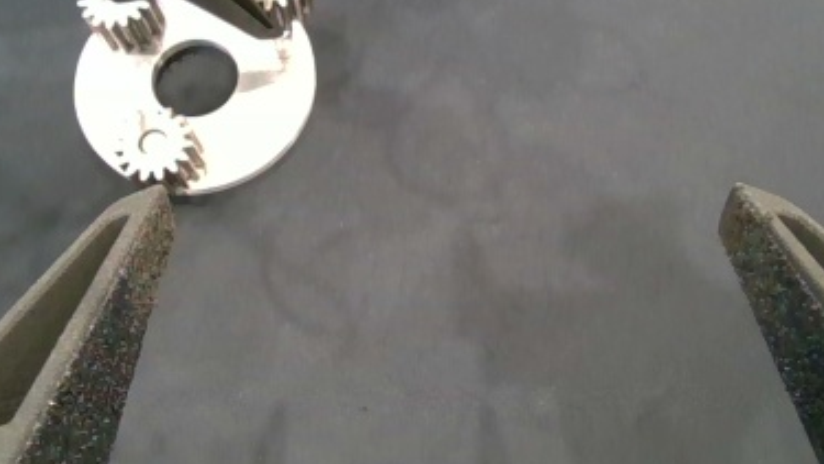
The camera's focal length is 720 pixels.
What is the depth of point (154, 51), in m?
0.412
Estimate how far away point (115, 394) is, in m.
0.099
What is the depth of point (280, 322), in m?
0.376
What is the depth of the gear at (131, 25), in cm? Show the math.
Actual span ≈ 4.6 cm
Opposite edges: (82, 14), (161, 32)
Span in pixels = √((161 − 82)² + (32 − 14)²) = 81 px
Distance from the camera = focal length × actual span ÷ span in pixels = 720 × 4.6 ÷ 81 = 40.9 cm
